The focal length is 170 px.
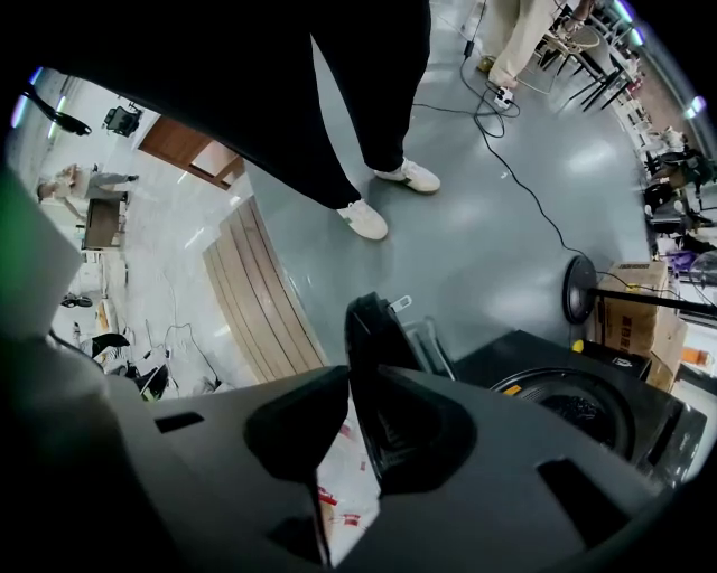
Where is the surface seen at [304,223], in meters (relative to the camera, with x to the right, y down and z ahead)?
(-0.239, -0.256, 0.667)

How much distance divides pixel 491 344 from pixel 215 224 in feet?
5.955

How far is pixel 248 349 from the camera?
36.58 inches

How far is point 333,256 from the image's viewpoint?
2.204 ft

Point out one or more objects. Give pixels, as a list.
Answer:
- door (375, 330)

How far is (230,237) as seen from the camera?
818mm

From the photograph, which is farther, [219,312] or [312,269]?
[219,312]

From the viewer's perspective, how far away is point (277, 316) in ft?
2.733

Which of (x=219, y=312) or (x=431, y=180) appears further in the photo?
(x=219, y=312)

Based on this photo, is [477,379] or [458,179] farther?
[458,179]

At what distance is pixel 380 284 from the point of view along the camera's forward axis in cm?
67.1

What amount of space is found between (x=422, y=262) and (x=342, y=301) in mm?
364

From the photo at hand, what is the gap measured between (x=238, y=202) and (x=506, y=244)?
156.4 cm

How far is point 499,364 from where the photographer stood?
0.511m

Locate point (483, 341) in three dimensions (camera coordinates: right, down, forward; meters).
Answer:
(0.567, 0.269, 0.661)

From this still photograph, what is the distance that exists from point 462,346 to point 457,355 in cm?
4.6

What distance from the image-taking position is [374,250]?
26.05 inches

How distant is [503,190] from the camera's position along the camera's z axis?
23.63 inches
